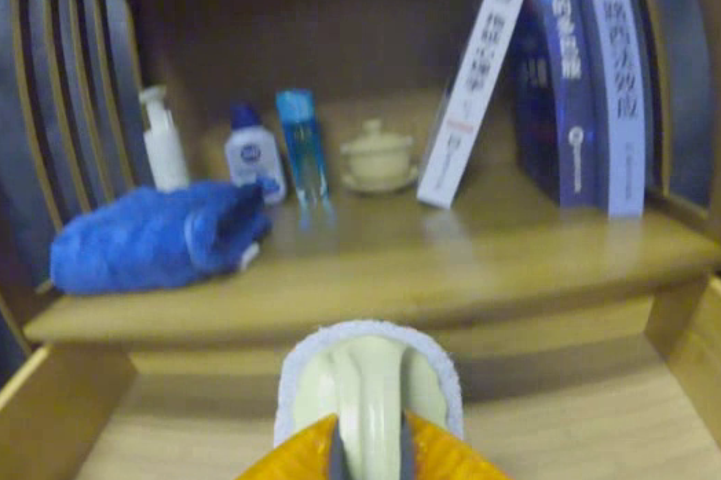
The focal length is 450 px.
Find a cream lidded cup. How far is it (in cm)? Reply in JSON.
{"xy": [379, 154], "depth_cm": 45.3}
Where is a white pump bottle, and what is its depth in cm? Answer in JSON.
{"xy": [163, 138], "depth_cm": 45.7}
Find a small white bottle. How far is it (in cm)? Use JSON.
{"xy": [255, 151], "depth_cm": 48.5}
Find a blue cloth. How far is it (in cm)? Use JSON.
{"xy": [156, 238], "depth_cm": 30.0}
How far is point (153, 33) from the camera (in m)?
0.482
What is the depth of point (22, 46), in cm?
26.7
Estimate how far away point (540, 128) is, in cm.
39.8
